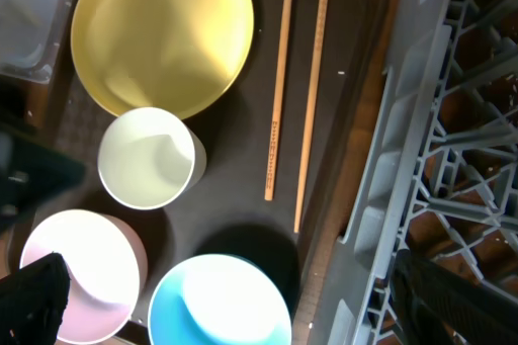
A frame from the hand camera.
- Which way should the camera pan to push the cup further from the centre of the view, right or left?
= right
- Suppose the image is cut down the middle and the two halves trade places. Would the cup then sit in the left-hand half?
= no
